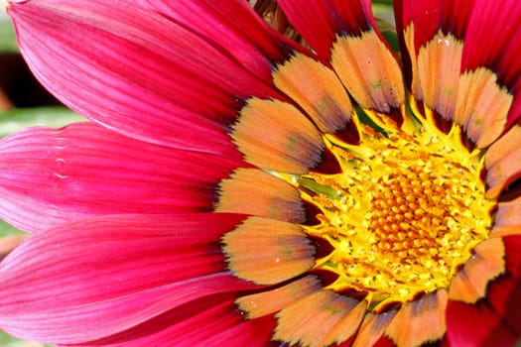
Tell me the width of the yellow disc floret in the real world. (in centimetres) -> 2.0 centimeters
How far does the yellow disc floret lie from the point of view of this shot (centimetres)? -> 15.2 centimeters
